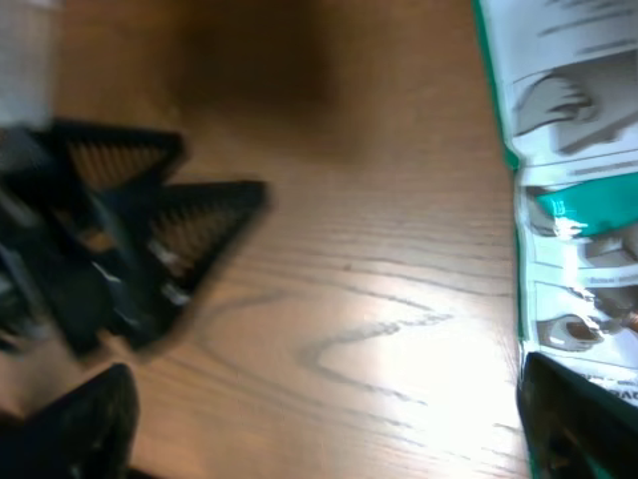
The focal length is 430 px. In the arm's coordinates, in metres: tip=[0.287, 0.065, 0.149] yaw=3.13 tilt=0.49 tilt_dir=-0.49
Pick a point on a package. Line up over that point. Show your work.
Package: pixel (618, 72)
Spot straight below the gripper: (444, 247)
Error right in the picture ≈ 0.066 m
Error up in the picture ≈ 0.082 m
Picture right, in the arm's axes = (cos(yaw), sin(yaw)) = (cos(3.13), sin(3.13)) = (-1.000, 0.012)
Picture up, in the arm's axes = (-sin(yaw), cos(yaw)) = (-0.012, -1.000)
Move = error right × picture right + error up × picture up = 0.066 × (-1.000, 0.012) + 0.082 × (-0.012, -1.000) = (-0.067, -0.081) m
New position = tip + move = (0.287, 0.065) + (-0.067, -0.081) = (0.220, -0.016) m
Distance to move = √((-0.067)² + (-0.081)²) = 0.105 m
Lined up before the move (within 0.02 m)? 0.105 ≥ 0.02, so no
